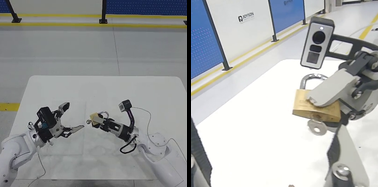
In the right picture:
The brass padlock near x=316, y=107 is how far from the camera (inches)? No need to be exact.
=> 6 in
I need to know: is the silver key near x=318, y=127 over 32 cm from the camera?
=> no
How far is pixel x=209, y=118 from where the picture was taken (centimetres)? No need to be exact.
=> 51 cm
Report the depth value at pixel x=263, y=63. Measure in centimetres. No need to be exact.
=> 269 cm
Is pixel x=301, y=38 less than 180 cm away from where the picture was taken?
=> no
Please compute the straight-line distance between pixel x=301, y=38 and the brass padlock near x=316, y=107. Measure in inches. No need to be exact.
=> 143 in
